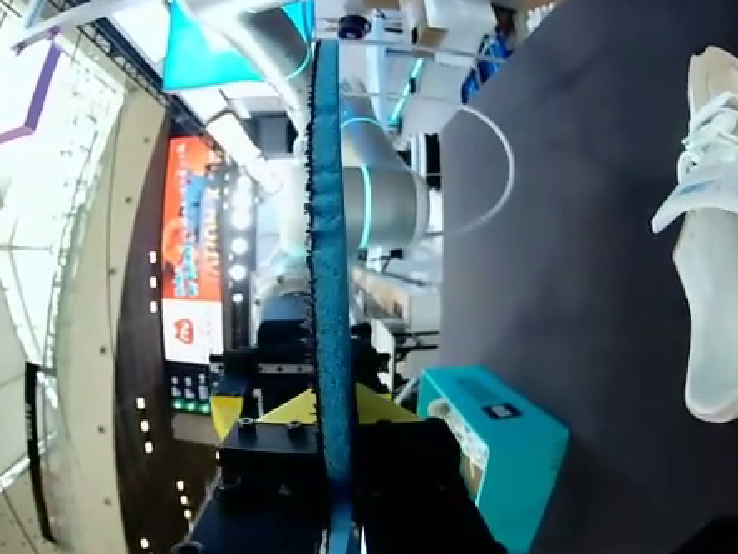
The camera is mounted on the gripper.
which is deeper the insole located at (326, 341) or the surface at (526, 74) Answer: the surface at (526, 74)
What's the camera's distance to the surface at (92, 250)? (Unit: m) Answer: 4.33 metres
Which of these is closer to the viewer: the surface at (198, 318) or the surface at (112, 100)? Answer: the surface at (112, 100)
